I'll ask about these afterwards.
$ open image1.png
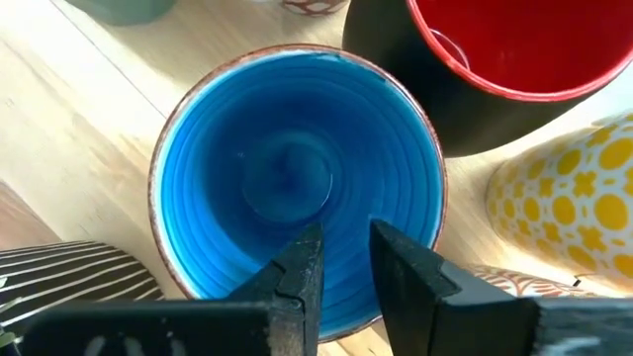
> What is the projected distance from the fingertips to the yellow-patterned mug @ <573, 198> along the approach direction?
about 2.0 cm
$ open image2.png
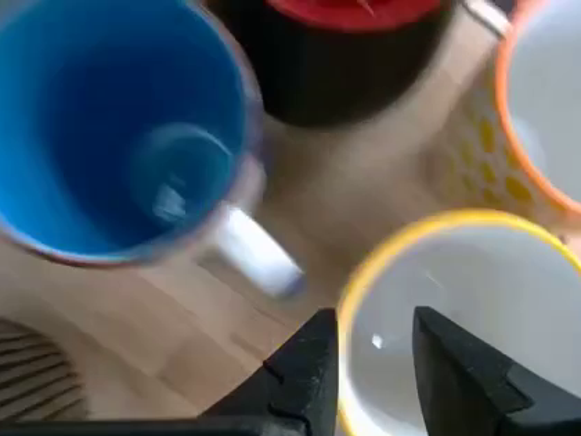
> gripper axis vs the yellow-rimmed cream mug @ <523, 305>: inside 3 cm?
no
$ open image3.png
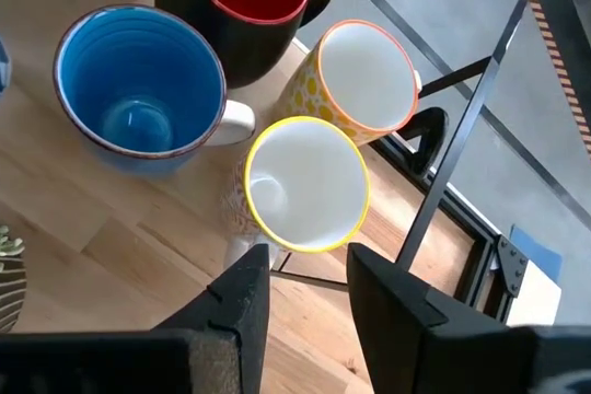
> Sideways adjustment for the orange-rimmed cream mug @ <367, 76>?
5.8 cm right
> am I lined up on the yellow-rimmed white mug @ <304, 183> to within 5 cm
yes
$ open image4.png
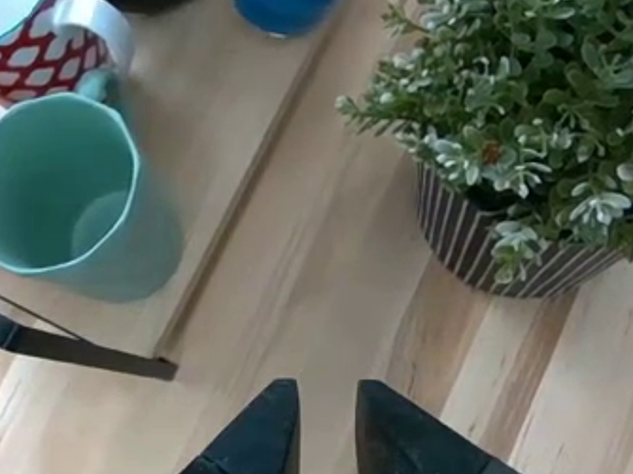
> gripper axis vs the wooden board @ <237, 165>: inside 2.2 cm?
no
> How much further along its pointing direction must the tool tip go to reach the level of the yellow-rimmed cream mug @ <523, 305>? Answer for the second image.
about 3.7 cm
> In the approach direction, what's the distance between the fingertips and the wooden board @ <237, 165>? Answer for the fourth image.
about 28.2 cm
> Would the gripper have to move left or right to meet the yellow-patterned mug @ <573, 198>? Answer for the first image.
right
